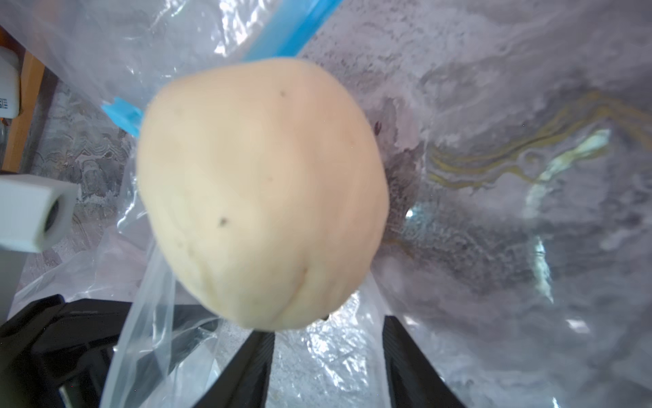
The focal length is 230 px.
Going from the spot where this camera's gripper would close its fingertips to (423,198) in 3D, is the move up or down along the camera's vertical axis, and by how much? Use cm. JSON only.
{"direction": "up", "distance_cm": 5.1}

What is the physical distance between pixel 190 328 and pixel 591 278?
201mm

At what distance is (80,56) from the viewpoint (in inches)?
8.50

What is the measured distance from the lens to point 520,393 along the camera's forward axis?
8.9 cm

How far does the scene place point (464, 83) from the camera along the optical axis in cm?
8.4

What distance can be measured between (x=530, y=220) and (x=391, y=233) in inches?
1.92

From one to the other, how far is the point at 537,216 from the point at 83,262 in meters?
0.429

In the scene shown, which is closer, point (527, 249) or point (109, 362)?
point (527, 249)

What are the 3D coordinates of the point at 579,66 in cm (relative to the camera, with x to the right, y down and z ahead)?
(7.8, -3.8, 7.0)

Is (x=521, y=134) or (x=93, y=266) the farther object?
(x=93, y=266)

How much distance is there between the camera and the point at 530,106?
7.7cm

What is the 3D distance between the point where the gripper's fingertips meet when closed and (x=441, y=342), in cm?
5.0

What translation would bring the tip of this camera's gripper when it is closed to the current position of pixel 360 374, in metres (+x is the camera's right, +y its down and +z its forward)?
(0.017, 0.035, 0.026)

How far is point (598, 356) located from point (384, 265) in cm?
7.4

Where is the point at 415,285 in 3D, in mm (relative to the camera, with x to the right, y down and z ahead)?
(40, 35, 102)

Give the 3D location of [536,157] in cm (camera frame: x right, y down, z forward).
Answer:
(7.2, -1.3, 7.8)

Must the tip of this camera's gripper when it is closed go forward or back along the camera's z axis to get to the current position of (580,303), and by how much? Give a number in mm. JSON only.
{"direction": "back", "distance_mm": 18}

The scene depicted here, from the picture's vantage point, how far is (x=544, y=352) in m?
0.084

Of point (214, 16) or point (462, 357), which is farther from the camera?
point (214, 16)

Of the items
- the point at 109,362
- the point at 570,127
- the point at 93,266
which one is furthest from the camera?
the point at 93,266

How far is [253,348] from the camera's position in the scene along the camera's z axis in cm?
7.5

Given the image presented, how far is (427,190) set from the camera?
9.5cm

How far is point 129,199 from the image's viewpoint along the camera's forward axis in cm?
20.9

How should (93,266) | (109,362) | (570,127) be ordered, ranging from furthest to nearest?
(93,266)
(109,362)
(570,127)

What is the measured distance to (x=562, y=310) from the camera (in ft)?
0.262

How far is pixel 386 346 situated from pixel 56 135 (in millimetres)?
403

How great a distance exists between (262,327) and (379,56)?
10.4 cm
